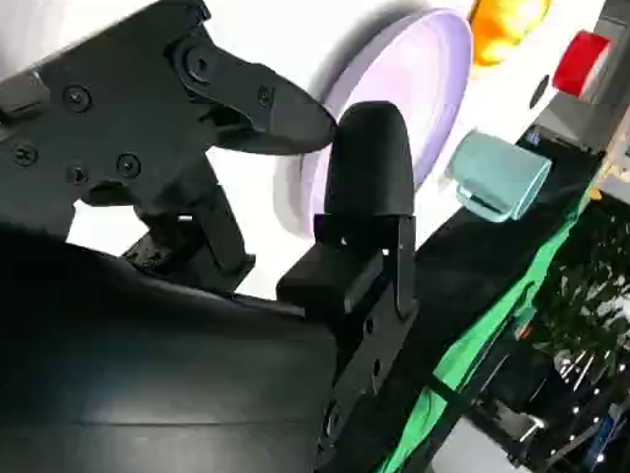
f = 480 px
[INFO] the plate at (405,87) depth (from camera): 36.6 centimeters
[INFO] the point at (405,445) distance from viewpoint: 92.2 centimeters
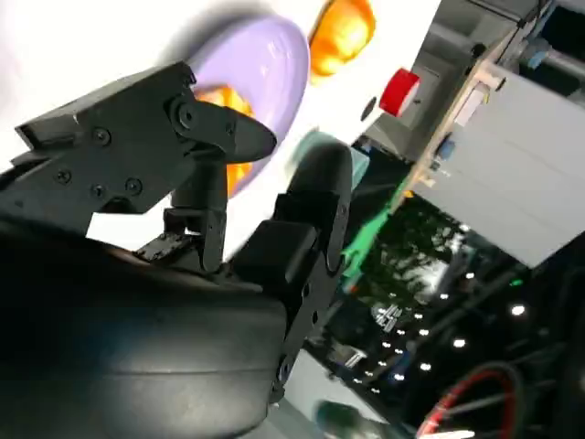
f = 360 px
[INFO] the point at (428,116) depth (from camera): 223.7 centimeters
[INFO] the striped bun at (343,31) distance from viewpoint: 38.2 centimeters
